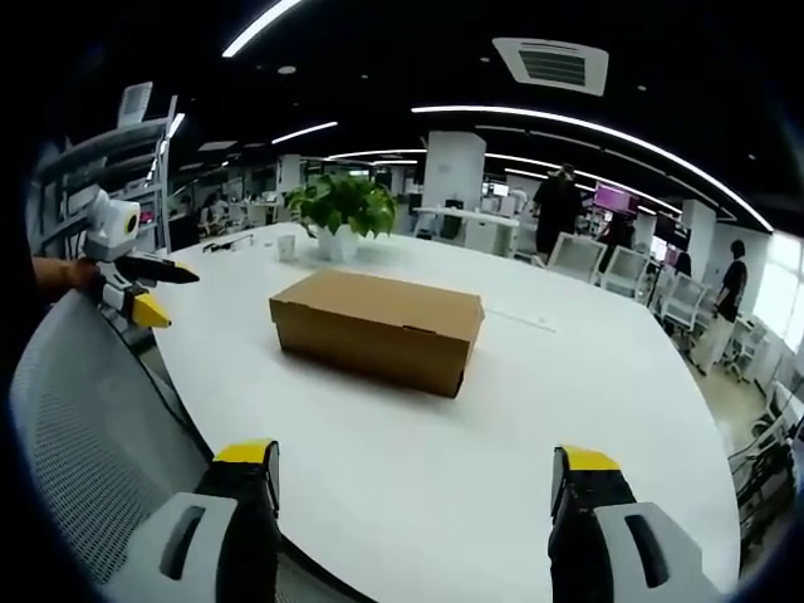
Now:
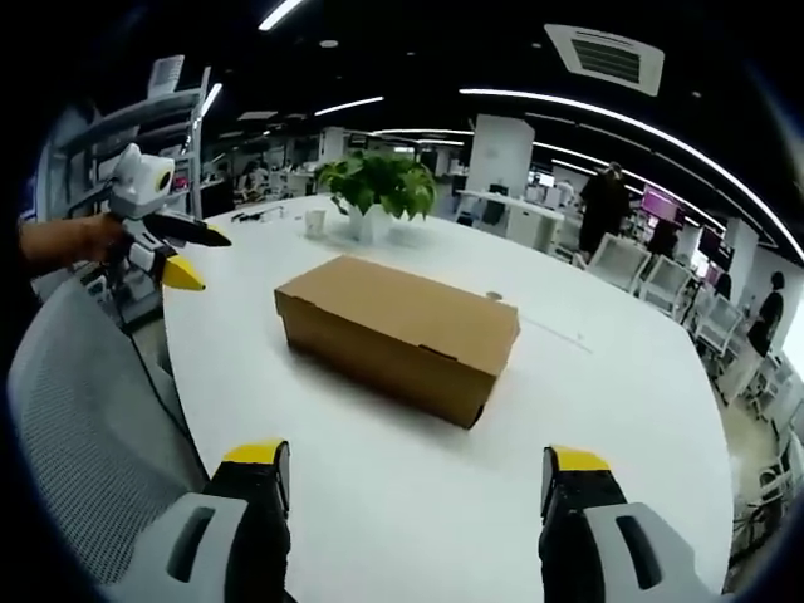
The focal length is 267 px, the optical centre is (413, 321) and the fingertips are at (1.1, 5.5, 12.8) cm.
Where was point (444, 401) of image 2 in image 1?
[426, 375]
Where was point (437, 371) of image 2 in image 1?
[419, 349]
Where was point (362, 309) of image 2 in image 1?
[350, 305]
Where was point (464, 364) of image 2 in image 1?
[442, 336]
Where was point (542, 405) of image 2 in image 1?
[514, 375]
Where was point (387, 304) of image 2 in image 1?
[371, 300]
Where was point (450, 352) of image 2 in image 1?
[429, 328]
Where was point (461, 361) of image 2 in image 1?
[439, 334]
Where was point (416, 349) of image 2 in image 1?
[400, 330]
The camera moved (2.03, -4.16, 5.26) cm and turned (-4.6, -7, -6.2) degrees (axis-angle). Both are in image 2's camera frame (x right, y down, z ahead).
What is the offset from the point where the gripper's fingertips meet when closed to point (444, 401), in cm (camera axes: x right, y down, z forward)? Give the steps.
Match in image 1: (426, 375)
Lens distortion: small
Corrected for the turn = (426, 375) rotated by (4.6, 7, 6.2) degrees = (454, 356)
Disparity in y = 356 - 401 = -45 px
Pixels from centre = 356 - 321 = 35 px
Depth = (focal length * move down - pixels from centre * move ahead) / disparity = (267 * (-4.16) - 35 * 5.26) / (-45) = (-1110.72 - 184.1) / (-45) = -1294.82 / (-45) = 28.8 cm
Right of the camera ≈ 3.4 cm
Down from the camera ≈ 8.9 cm
Offset = (right, down, depth) - fingertips = (3.4, 8.9, 28.8) - (1.1, 5.5, 12.8) = (2.3, 3.4, 16.0) cm
Between the fingers? no
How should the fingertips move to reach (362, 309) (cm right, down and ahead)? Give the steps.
Match in image 1: (350, 305)
Lens distortion: small
Corrected for the turn = (350, 305) rotated by (4.6, 7, 6.2) degrees = (386, 279)
Disparity in y = 279 - 309 = -30 px
Pixels from centre = 279 - 321 = -42 px
Depth = (focal length * move down - pixels from centre * move ahead) / disparity = (267 * (-4.16) - (-42) * 5.26) / (-30) = (-1110.72 - (-220.92)) / (-30) = -889.8 / (-30) = 29.7 cm
Right of the camera ≈ -5.8 cm
Down from the camera ≈ -1.4 cm
Offset = (right, down, depth) - fingertips = (-5.8, -1.4, 29.7) - (1.1, 5.5, 12.8) = (-6.9, -6.9, 16.9) cm
Between the fingers? no
